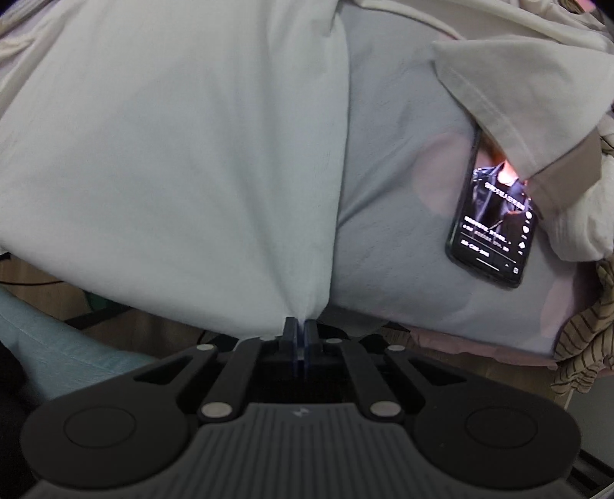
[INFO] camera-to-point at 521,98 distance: 133 millimetres
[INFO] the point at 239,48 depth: 187 millimetres
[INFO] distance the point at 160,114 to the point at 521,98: 270 millimetres
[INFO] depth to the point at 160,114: 186 millimetres
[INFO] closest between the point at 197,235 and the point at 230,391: the point at 230,391
